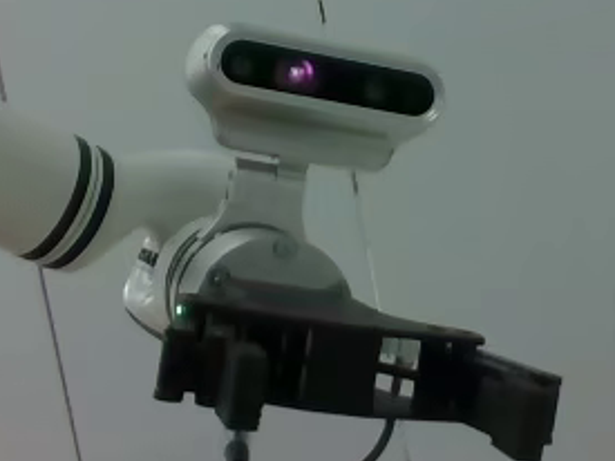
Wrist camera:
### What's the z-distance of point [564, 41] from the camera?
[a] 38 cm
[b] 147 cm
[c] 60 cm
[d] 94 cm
[b]

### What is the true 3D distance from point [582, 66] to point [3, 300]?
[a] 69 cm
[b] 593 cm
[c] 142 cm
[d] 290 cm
[a]

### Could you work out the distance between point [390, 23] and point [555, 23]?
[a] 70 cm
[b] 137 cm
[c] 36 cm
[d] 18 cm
[d]

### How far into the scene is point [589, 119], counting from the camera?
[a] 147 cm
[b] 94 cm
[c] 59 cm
[a]

